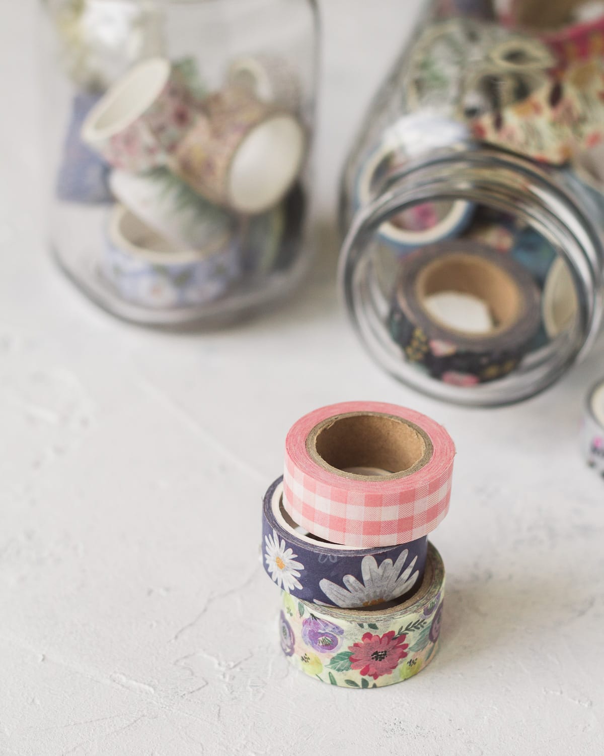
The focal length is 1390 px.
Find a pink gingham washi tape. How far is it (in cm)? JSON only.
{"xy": [368, 495], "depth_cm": 33.4}
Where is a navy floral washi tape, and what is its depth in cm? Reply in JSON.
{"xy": [336, 563], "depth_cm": 34.2}
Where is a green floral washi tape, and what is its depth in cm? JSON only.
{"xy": [365, 636], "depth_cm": 34.7}
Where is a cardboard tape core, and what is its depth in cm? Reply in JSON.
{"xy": [370, 445], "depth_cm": 37.2}
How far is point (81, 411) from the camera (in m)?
0.458
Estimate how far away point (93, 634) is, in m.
0.370
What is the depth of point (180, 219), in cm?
47.9
